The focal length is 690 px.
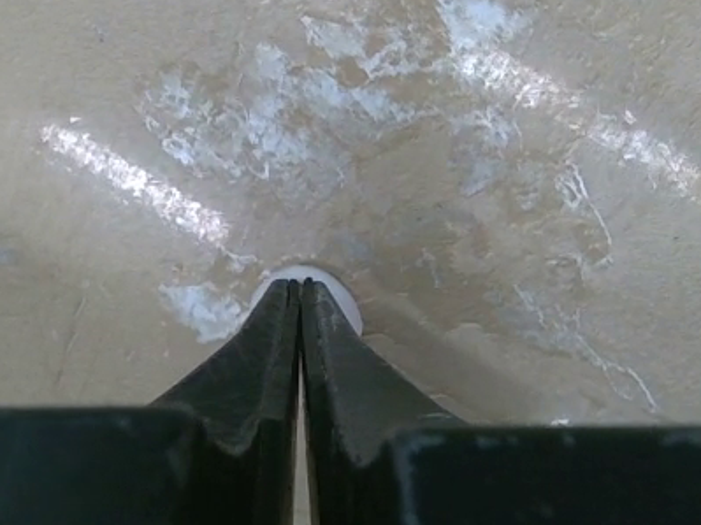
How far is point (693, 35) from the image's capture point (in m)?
0.16

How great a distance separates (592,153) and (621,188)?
0.41 inches

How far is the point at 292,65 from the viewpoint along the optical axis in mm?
171

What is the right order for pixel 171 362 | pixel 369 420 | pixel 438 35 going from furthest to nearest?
pixel 171 362, pixel 438 35, pixel 369 420

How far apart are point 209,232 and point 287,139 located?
32 millimetres

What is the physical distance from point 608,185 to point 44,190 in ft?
0.48

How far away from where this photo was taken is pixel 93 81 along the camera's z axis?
7.04 inches

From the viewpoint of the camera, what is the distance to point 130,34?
17.5cm

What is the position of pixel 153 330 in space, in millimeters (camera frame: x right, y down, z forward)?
(-54, 19, 188)

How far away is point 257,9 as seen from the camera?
17.0cm

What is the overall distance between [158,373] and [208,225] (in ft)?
0.14

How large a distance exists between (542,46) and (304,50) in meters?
0.06

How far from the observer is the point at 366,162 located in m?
0.17

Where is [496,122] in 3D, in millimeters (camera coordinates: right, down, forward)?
(35, -34, 166)

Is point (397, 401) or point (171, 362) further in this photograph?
point (171, 362)

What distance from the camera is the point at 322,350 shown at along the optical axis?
10.2 cm

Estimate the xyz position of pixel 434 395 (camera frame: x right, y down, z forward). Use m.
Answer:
(0.021, 0.034, 0.180)

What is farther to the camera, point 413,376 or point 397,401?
point 413,376

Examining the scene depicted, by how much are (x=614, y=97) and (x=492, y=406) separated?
8.0 centimetres

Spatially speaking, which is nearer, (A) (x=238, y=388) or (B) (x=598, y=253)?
(A) (x=238, y=388)

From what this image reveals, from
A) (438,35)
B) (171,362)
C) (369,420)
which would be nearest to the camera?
(369,420)

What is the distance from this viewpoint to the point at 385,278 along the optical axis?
0.18 meters

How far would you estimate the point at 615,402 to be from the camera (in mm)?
173
